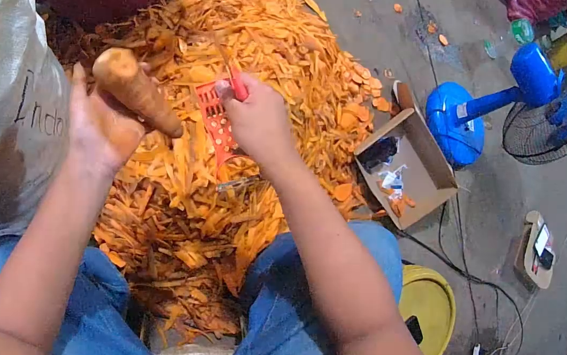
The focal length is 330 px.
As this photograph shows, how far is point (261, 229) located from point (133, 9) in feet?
2.003

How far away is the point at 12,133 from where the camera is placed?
1.085 ft

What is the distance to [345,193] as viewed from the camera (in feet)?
2.963

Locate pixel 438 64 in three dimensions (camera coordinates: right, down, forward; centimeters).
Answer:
(61.9, -41.2, 111.5)

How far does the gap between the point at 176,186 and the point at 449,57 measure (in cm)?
117.3

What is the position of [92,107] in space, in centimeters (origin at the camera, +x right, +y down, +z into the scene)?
(-18.2, -6.8, 27.5)

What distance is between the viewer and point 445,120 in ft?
3.311

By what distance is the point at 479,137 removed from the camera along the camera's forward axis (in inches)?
41.80

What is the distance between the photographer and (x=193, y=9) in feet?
2.461

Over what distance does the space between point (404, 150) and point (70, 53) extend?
963mm

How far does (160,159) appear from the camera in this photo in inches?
22.14

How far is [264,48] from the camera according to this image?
2.180 ft

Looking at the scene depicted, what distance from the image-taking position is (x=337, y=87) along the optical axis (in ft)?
2.799

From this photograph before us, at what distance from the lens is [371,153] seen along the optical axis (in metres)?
0.895

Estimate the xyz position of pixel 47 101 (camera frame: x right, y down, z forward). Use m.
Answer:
(-0.370, -0.122, 0.415)

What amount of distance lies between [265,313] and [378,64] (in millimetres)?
864
